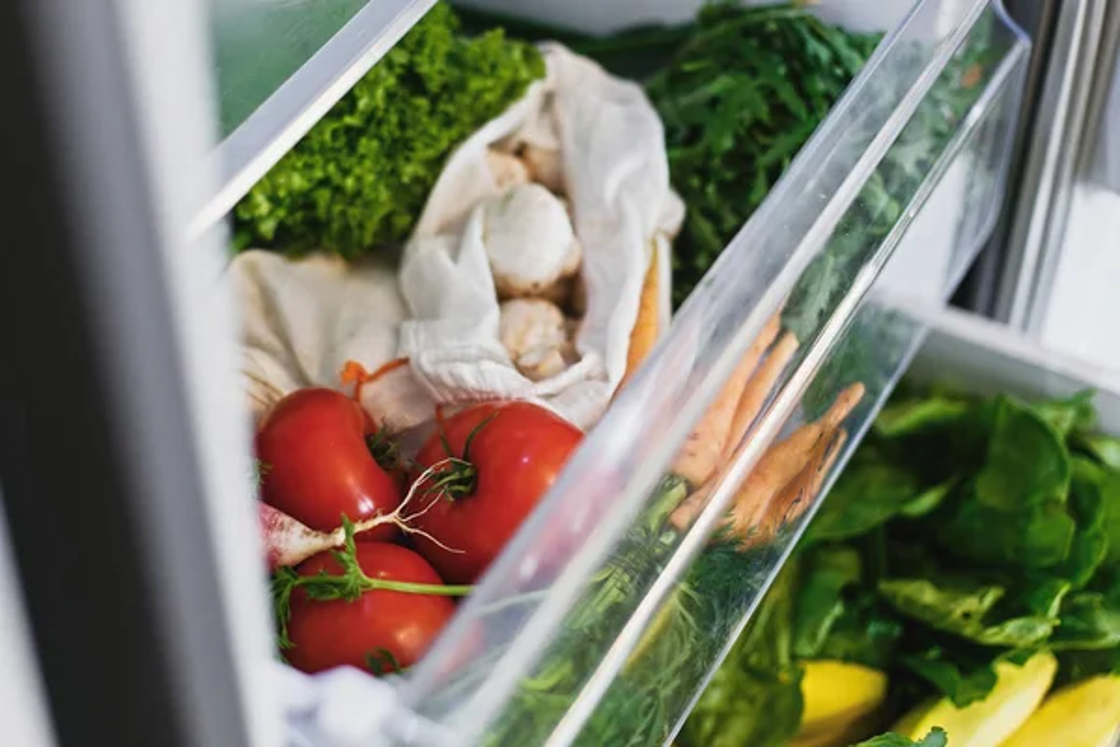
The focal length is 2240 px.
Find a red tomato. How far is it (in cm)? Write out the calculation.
Pixel: (486, 482)
Endpoints: (432, 563), (540, 408)
Apparent size = √((540 - 432)² + (563 - 408)²) = 189 px
True size ≈ 8.1 cm
Depth = focal length × true size / apparent size = 2240 × 8.1 / 189 = 96.0 cm
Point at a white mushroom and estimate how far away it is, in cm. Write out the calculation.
Pixel: (529, 243)
Endpoints: (518, 187), (542, 295)
Apparent size = √((542 - 518)² + (295 - 187)²) = 111 px
True size ≈ 5.4 cm
Depth = focal length × true size / apparent size = 2240 × 5.4 / 111 = 109.0 cm
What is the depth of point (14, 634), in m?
0.64
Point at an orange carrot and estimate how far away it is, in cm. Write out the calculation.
Pixel: (719, 417)
Endpoints: (687, 482), (775, 316)
Apparent size = √((775 - 687)² + (482 - 316)²) = 188 px
True size ≈ 7.7 cm
Depth = focal length × true size / apparent size = 2240 × 7.7 / 188 = 91.7 cm
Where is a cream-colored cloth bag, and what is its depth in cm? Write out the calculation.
Pixel: (460, 269)
Endpoints: (251, 400), (665, 157)
Apparent size = √((665 - 251)² + (400 - 157)²) = 480 px
True size ≈ 23.7 cm
Depth = focal length × true size / apparent size = 2240 × 23.7 / 480 = 110.6 cm
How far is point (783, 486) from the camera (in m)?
1.00
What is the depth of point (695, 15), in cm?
128.1
